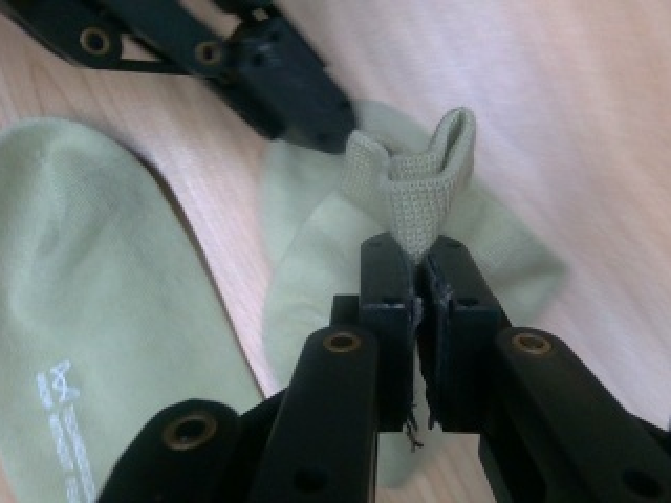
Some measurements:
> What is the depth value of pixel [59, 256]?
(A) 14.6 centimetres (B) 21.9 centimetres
(A) 14.6 centimetres
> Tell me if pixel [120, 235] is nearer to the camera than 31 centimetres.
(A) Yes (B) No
(A) Yes
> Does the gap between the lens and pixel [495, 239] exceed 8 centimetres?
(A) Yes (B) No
(A) Yes
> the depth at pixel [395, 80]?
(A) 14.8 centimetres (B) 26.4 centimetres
(A) 14.8 centimetres
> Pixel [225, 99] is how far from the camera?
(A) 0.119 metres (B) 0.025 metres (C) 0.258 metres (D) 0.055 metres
(A) 0.119 metres
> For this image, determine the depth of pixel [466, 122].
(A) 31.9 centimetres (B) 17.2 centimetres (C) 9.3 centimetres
(C) 9.3 centimetres
